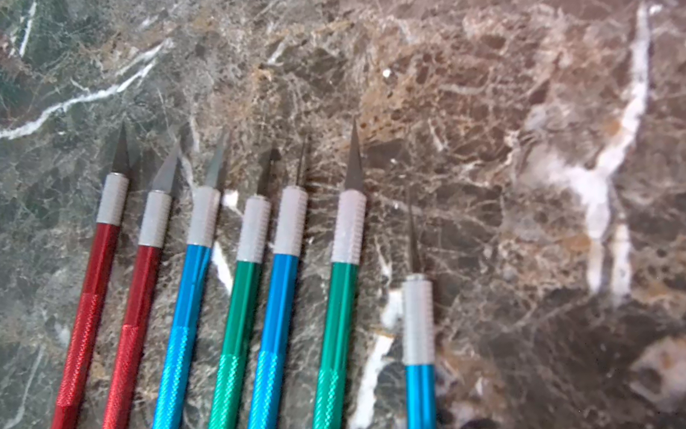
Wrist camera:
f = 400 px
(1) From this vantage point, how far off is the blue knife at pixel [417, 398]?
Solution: Depth: 0.097 meters.
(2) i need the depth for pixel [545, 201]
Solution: Around 0.096 meters.
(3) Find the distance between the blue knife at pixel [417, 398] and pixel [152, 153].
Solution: My estimate is 0.155 meters.
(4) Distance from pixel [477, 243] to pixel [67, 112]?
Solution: Estimated: 0.238 meters.
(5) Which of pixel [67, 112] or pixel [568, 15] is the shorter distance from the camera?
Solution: That would be pixel [568, 15].
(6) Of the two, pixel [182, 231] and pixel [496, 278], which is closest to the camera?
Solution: Pixel [496, 278], it seems.
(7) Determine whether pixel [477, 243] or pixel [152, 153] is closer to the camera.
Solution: Pixel [477, 243] is the nearer one.
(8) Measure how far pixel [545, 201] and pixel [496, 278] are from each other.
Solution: Around 0.022 meters.
